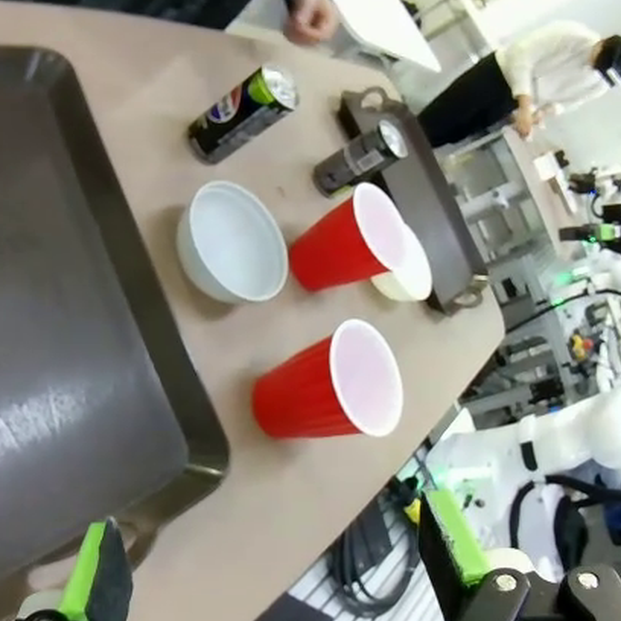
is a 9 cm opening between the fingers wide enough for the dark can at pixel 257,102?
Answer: Yep
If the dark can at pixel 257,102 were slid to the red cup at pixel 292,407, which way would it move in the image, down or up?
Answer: Down
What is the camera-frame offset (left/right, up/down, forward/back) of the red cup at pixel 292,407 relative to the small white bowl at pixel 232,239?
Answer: Right 5.2 cm, down 14.6 cm and back 7.6 cm
